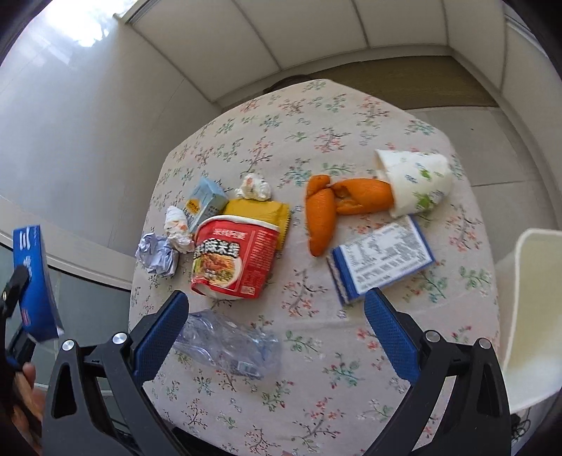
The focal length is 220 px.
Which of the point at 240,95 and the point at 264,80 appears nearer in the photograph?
the point at 264,80

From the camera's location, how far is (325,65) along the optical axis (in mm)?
725

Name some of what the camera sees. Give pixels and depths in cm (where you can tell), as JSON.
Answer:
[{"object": "small light-blue carton", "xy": [206, 201], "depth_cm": 30.7}, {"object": "crushed clear plastic bottle", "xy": [231, 344]}, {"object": "tipped paper cup", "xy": [415, 179], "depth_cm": 18.0}, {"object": "white chair", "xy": [530, 309]}, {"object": "red noodle cup", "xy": [228, 259], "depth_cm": 22.8}, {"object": "yellow packet", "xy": [260, 210], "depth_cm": 28.4}]

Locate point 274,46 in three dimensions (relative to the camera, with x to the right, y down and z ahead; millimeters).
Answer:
(-11, -754, 640)

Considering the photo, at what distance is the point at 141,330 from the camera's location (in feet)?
0.223

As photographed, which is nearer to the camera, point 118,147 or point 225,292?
point 225,292

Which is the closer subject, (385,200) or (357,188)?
(385,200)

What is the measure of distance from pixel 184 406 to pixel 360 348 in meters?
0.295

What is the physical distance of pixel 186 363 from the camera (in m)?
0.270

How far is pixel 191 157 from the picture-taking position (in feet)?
1.409

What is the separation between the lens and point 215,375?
24.4cm

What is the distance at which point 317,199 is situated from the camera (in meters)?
0.239

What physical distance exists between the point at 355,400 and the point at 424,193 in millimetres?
225

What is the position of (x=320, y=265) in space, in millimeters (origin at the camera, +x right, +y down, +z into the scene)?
(48, 37, 236)

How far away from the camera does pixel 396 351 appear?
2.73 inches

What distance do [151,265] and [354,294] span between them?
0.297 metres

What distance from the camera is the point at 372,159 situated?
24.8cm

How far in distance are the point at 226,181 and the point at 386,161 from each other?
0.250 meters
